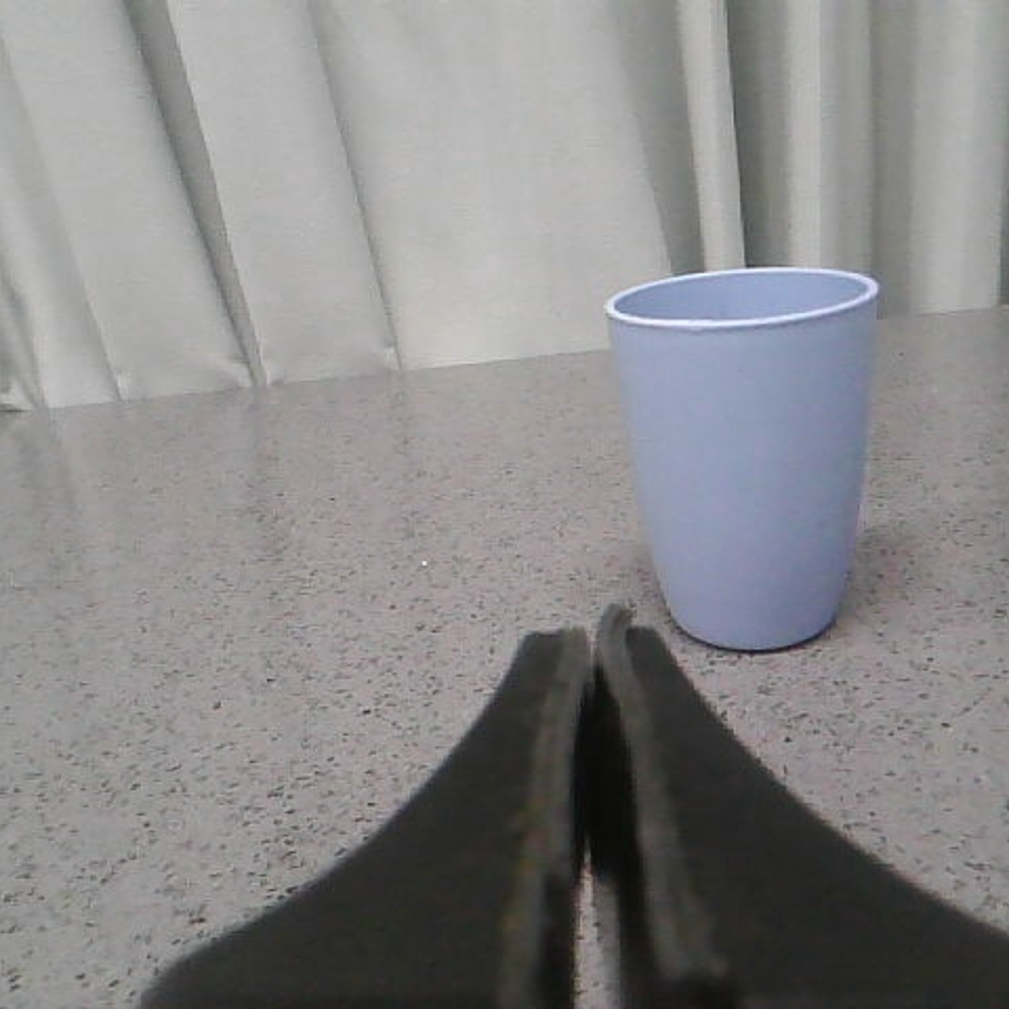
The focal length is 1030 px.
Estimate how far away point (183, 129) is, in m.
0.62
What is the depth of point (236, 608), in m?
0.38
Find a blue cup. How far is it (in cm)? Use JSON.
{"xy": [745, 450], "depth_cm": 27.8}
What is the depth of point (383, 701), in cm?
30.7
